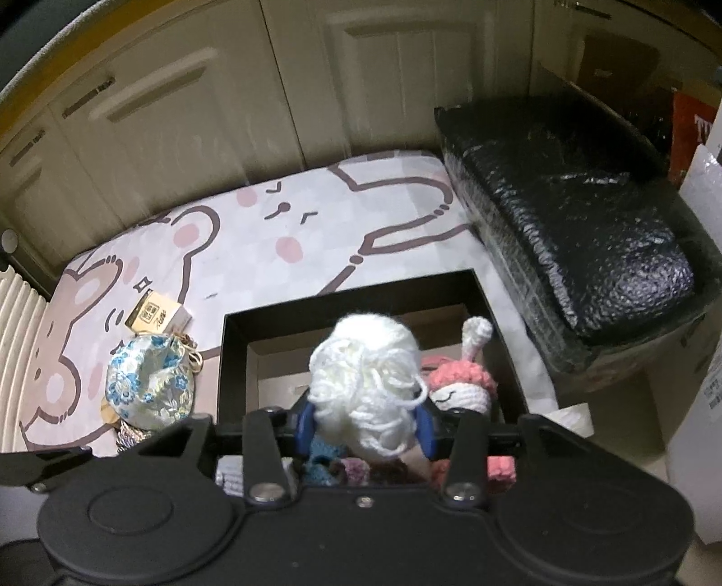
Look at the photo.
**When the white yarn ball is moved over to the pink crochet bunny, does it end up farther from the camera or closer to it?**
farther

**Is the width of the white yarn ball small enough for fingers that open to 0.06 metres?**
yes

